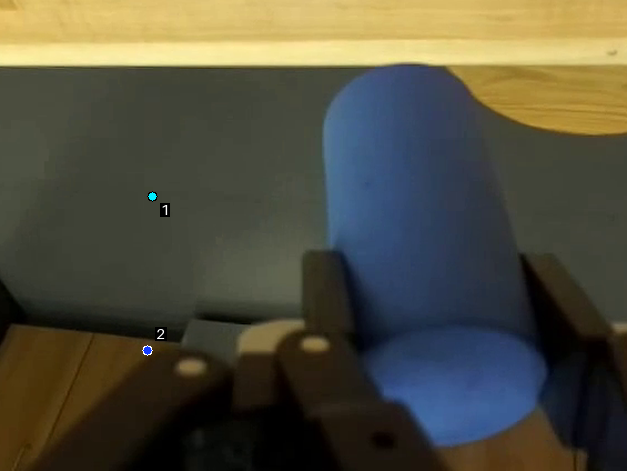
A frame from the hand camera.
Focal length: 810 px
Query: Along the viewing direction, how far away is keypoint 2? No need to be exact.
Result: Maybe 273 cm.
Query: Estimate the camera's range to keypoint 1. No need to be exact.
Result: 212 cm.
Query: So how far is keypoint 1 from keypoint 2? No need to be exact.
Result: About 79 cm apart.
